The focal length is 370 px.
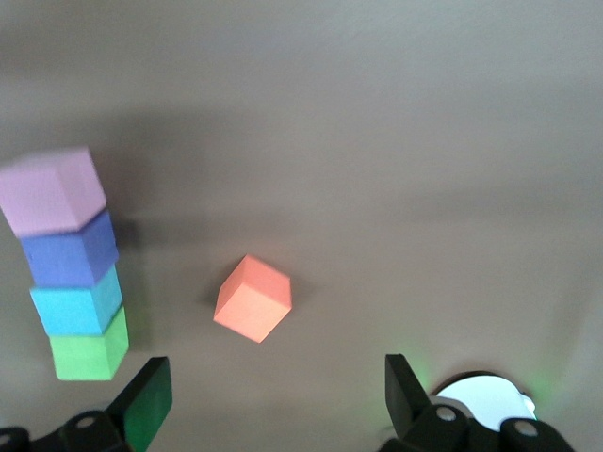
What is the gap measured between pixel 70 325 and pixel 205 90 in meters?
0.279

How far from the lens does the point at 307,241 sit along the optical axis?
424 mm

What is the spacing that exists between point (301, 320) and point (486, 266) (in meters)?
0.243

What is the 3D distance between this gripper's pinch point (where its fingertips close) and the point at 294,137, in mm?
255

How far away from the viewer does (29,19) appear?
31.2 centimetres

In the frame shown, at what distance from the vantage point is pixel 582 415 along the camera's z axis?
0.598m

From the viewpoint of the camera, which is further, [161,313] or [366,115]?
[161,313]

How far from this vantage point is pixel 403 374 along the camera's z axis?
13.0cm

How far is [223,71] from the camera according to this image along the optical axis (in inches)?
13.32

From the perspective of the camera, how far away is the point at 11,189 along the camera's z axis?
30.9cm

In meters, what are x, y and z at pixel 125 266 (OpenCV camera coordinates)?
(-0.209, 0.045, 0.426)

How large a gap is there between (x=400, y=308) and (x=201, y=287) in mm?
256

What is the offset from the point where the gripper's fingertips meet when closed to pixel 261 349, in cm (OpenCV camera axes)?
(-4.7, 10.7, 33.2)

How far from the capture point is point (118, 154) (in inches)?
14.47

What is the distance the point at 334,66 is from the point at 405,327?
13.42 inches

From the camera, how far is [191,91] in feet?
1.131

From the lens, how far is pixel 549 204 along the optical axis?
42.0 centimetres

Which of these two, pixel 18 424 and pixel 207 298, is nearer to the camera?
pixel 207 298

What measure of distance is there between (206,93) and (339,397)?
0.457 metres

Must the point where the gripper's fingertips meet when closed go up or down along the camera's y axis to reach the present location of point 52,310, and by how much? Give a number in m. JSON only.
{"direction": "down", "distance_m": 0.025}

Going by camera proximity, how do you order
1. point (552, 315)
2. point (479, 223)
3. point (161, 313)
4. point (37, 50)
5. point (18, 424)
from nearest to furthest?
point (37, 50), point (479, 223), point (161, 313), point (552, 315), point (18, 424)

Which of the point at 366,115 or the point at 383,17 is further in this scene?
the point at 366,115

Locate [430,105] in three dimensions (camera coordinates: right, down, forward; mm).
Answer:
(126, -122, 363)

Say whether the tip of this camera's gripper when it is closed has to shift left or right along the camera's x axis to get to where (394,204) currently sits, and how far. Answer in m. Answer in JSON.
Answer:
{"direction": "right", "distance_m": 0.112}

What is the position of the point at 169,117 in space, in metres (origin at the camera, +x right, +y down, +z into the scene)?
(-0.131, -0.108, 0.354)

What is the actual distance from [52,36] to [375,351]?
50.6 centimetres

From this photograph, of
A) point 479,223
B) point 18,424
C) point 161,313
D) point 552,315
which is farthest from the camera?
point 18,424
